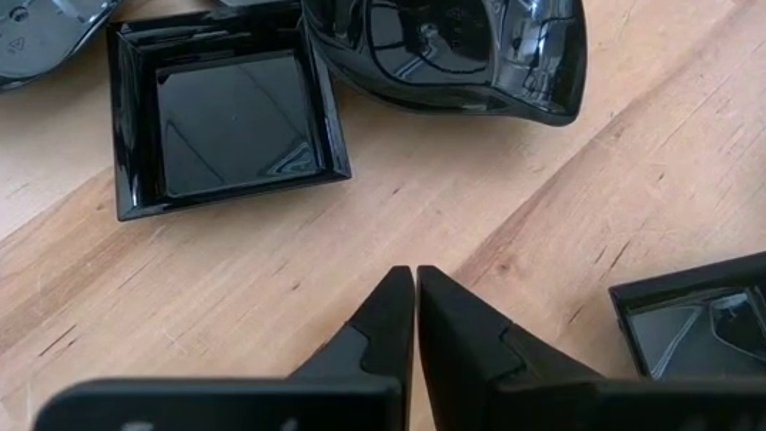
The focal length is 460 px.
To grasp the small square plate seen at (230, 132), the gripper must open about 6.3 cm.
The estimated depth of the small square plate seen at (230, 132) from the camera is 14.3 cm.
